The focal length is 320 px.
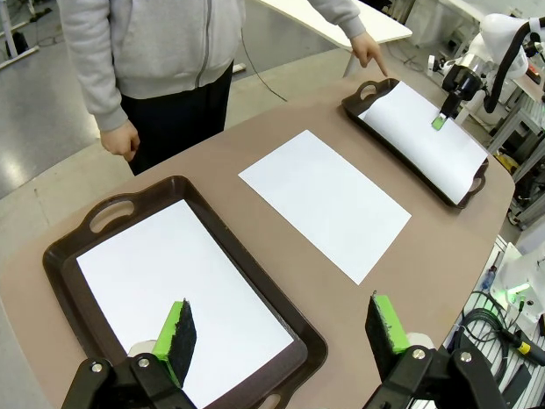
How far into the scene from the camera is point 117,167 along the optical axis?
1597mm

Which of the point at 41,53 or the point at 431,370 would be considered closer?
the point at 431,370

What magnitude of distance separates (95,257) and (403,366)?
1.595 feet

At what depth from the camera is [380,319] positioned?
11.5cm

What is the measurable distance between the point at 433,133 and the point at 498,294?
48.6cm

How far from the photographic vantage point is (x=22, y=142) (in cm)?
157.0

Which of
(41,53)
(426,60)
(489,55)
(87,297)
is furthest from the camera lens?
(426,60)

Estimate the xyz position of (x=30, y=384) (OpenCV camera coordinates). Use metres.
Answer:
(-1.029, 0.762, 0.889)

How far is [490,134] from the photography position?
241.8cm

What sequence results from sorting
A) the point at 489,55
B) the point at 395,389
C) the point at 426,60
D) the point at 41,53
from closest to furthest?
the point at 395,389, the point at 489,55, the point at 41,53, the point at 426,60

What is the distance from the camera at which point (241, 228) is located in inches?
20.93

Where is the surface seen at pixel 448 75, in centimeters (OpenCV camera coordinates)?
(44.6, -33.0, 67.2)

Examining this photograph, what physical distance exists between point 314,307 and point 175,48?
54.3 centimetres

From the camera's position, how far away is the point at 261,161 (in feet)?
2.04

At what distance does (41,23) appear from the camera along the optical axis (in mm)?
2446

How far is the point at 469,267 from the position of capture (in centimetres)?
57.4

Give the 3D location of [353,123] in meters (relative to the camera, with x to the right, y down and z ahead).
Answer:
(0.197, -0.199, 0.740)

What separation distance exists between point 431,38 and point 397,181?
151.14 inches

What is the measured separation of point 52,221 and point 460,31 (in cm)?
526.7

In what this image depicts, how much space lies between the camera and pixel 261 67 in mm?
2387

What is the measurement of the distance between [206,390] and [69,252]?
305 mm

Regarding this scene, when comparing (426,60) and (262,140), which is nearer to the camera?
(262,140)

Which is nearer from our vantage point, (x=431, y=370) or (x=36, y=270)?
(x=431, y=370)
